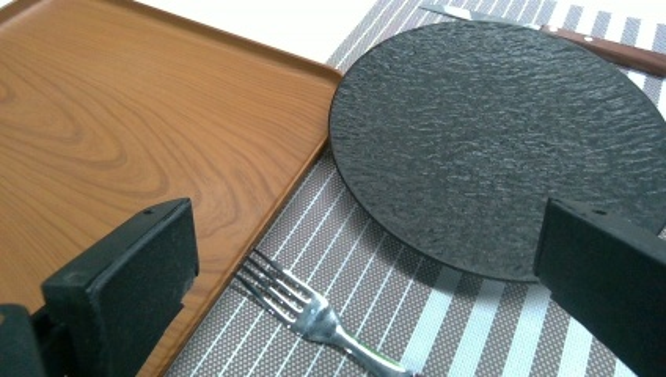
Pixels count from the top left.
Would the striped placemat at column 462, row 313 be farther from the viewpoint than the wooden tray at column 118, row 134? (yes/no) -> no
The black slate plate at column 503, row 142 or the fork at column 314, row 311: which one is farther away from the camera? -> the black slate plate
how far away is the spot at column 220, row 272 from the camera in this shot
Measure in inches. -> 7.8 in
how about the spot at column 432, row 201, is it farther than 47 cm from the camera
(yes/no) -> no
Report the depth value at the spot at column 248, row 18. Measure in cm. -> 32.7 cm
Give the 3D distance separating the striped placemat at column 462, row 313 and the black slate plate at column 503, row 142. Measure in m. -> 0.115 m
